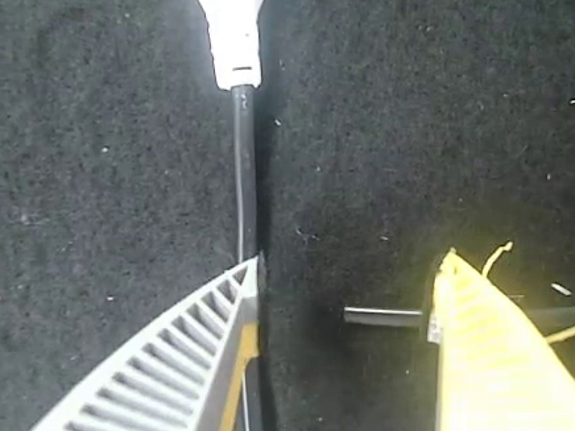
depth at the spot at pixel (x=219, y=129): 0.142 m
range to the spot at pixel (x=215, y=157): 0.142 m
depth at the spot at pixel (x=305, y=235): 0.138 m
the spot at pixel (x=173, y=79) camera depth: 0.143 m
